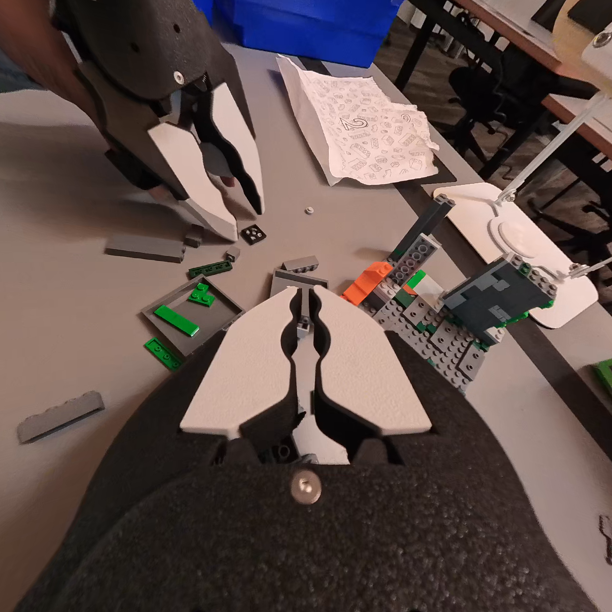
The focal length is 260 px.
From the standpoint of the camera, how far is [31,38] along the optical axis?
0.137 m

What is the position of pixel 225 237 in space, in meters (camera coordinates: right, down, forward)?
(-0.067, -0.057, 0.215)

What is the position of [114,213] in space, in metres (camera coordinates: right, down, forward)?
(-0.154, -0.074, 0.207)

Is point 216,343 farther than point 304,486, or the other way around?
point 216,343

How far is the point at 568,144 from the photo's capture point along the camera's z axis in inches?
43.80

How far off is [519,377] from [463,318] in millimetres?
76

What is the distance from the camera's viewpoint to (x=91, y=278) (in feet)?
0.585

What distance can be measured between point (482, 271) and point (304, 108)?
0.293 m

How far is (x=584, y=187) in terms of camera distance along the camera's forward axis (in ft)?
8.643

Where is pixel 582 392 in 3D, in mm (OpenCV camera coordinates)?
(276, 86, 256)

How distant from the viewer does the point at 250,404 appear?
69mm

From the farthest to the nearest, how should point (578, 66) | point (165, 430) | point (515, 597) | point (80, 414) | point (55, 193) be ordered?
point (578, 66), point (55, 193), point (80, 414), point (165, 430), point (515, 597)

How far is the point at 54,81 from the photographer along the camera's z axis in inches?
5.95

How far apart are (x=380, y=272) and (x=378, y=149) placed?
0.785ft

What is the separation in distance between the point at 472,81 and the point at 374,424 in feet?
7.840

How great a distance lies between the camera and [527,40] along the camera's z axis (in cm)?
108.9

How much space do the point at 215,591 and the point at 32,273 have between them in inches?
8.71

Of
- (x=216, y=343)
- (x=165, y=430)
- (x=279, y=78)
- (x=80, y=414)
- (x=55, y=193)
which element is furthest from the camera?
(x=279, y=78)

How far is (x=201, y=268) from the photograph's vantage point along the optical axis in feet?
0.656

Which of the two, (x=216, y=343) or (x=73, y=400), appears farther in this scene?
(x=73, y=400)

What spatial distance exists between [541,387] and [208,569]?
31.7cm

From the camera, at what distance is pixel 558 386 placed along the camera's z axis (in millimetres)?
251

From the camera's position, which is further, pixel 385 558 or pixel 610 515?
pixel 610 515
